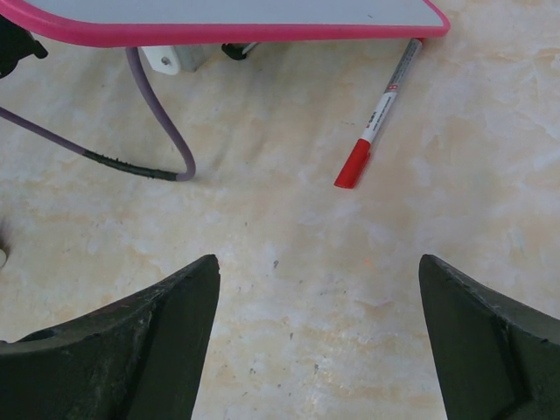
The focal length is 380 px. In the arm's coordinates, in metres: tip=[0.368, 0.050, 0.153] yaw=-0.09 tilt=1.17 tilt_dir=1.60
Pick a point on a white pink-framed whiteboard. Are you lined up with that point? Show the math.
White pink-framed whiteboard: at (83, 22)
Spot straight below the gripper: (373, 292)
Offset right in the picture ≈ -0.059 m
Offset up in the picture ≈ 0.069 m
Picture right, in the arm's axes = (cos(yaw), sin(yaw)) = (cos(-0.09), sin(-0.09)) = (0.996, -0.090)
Picture up, in the arm's axes = (-sin(yaw), cos(yaw)) = (0.090, 0.996)
Move = offset right · picture right + offset up · picture up = -0.059 · (0.996, -0.090) + 0.069 · (0.090, 0.996) = (-0.053, 0.074) m
Target = tip + move = (0.368, 0.050) + (-0.053, 0.074) = (0.315, 0.124) m
Length of the move = √((-0.053)² + 0.074²) = 0.091 m
Lined up (within 0.02 m)? 0.091 ≥ 0.02, so no
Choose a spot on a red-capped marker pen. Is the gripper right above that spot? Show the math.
Red-capped marker pen: at (353, 166)
Spot straight below the gripper: (373, 292)
Offset right in the picture ≈ -0.011 m
Offset up in the picture ≈ 0.094 m
Picture right, in the arm's axes = (cos(yaw), sin(yaw)) = (cos(-0.09), sin(-0.09)) = (0.996, -0.090)
Picture up, in the arm's axes = (-sin(yaw), cos(yaw)) = (0.090, 0.996)
Move = offset right · picture right + offset up · picture up = -0.011 · (0.996, -0.090) + 0.094 · (0.090, 0.996) = (-0.002, 0.095) m
Target = tip + move = (0.368, 0.050) + (-0.002, 0.095) = (0.366, 0.145) m
Length of the move = √((-0.002)² + 0.095²) = 0.095 m
Lined up (within 0.02 m)? 0.095 ≥ 0.02, so no
